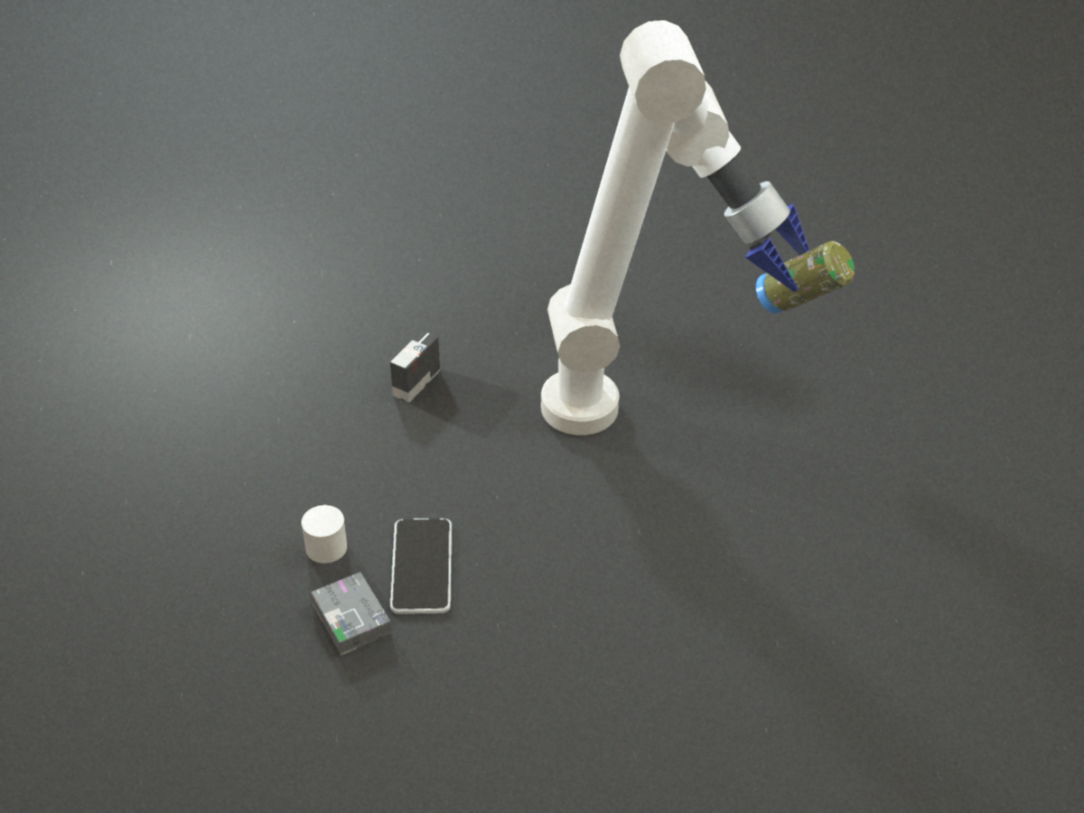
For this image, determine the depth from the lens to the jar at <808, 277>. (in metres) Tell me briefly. The jar at <808, 277> sits about 1.85 metres away.
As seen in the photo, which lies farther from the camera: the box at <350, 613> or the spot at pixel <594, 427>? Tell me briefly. Looks like the spot at pixel <594, 427>.
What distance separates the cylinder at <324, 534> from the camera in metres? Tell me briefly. Close to 1.75 metres.
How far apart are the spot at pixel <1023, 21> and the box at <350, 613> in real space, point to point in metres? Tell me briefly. approx 2.02 metres
